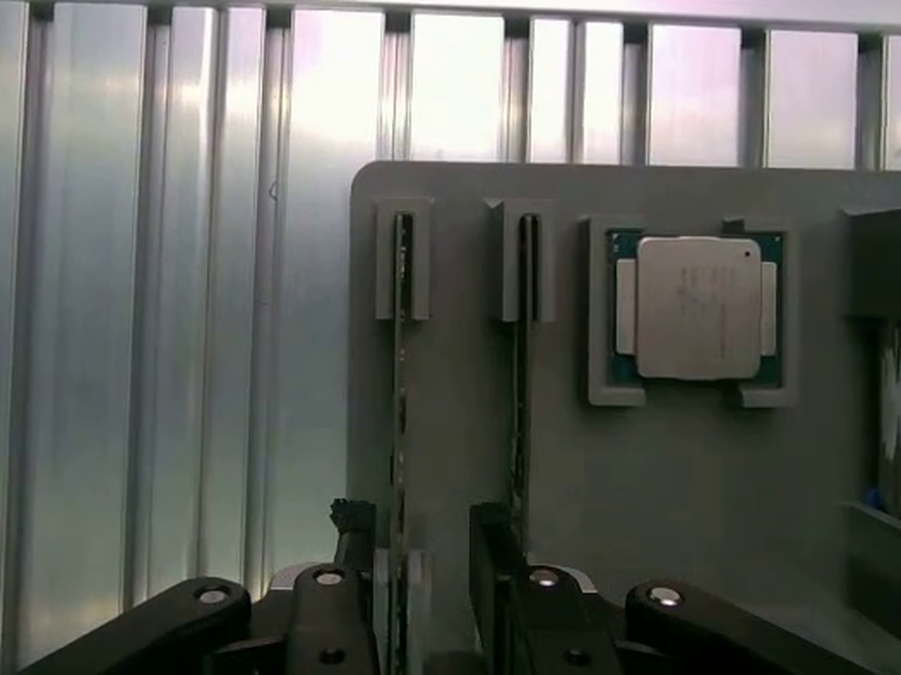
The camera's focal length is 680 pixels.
Input: Which way should I slide the crop box to centre the square silver processor, left or right?
A. right B. left
Output: A
Input: Numbering the items starting from the image's right edge, which gets number 1, the square silver processor or the ram?
A. the square silver processor B. the ram
Output: A
